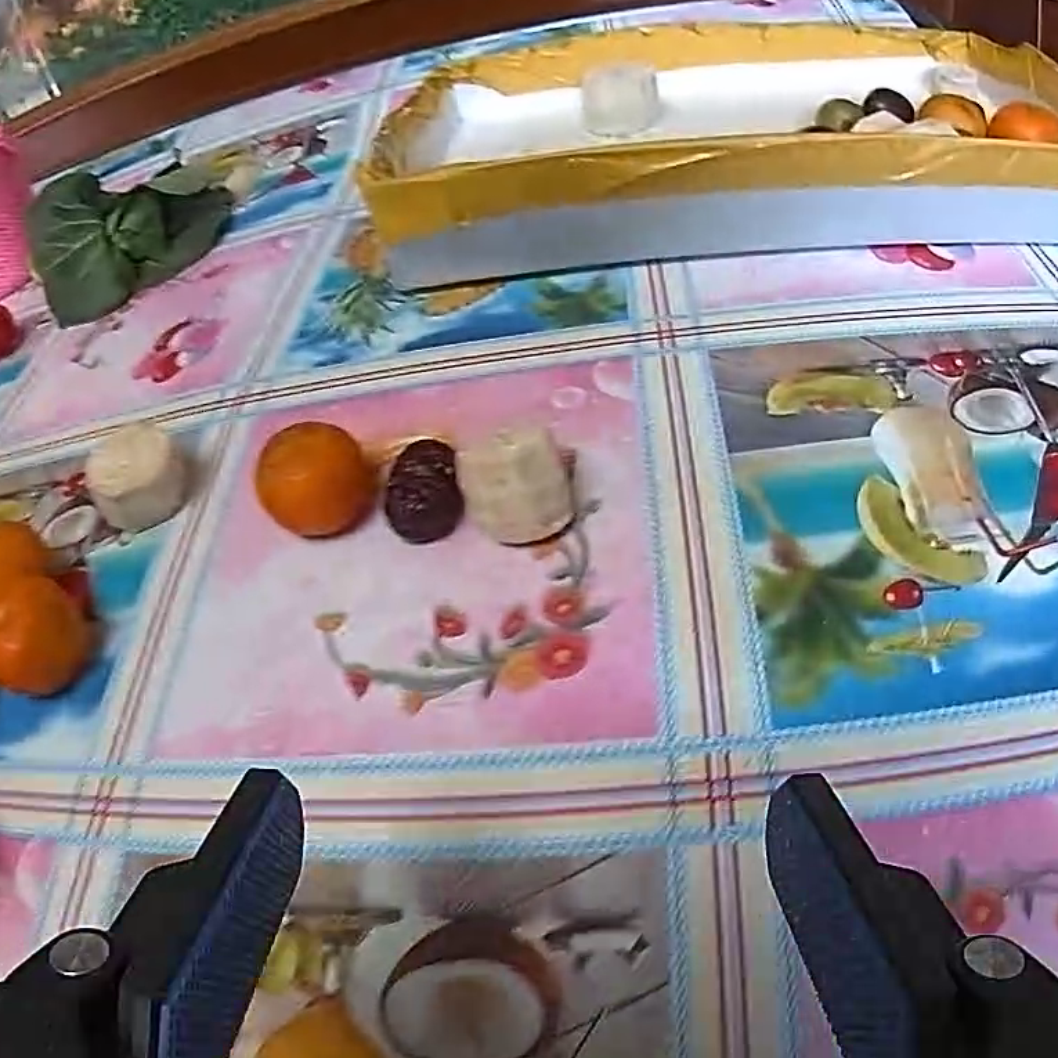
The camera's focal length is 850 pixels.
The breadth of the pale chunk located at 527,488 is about 2.6 cm.
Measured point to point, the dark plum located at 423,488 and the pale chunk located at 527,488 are 2.9 cm apart.
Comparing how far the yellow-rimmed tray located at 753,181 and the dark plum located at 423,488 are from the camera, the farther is the yellow-rimmed tray.
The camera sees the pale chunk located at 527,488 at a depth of 20.1 cm.
